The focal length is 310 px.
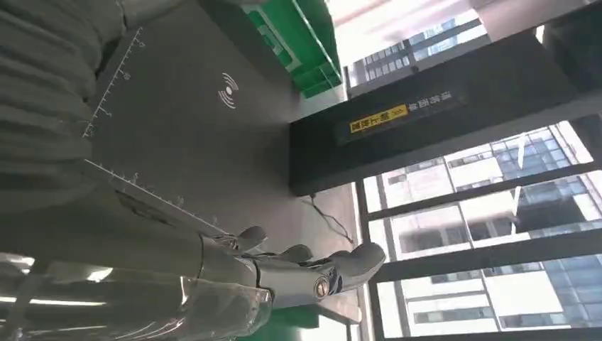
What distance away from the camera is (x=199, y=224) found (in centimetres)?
31.0
